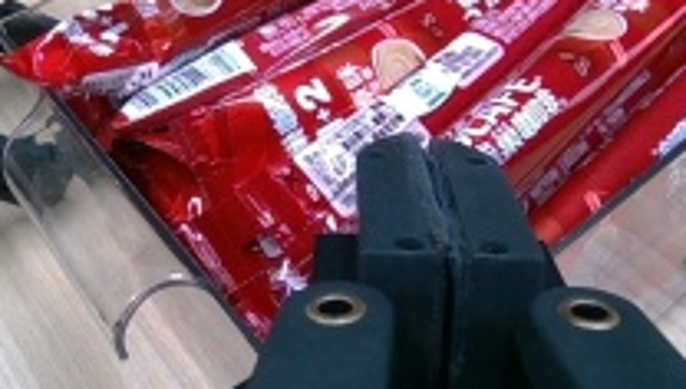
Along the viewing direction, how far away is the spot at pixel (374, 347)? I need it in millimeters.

67

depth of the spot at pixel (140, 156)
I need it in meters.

0.166

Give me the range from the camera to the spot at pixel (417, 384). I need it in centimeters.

8.1

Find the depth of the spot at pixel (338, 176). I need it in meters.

0.131

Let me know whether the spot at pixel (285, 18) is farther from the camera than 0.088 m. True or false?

true

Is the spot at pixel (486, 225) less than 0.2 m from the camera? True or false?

true

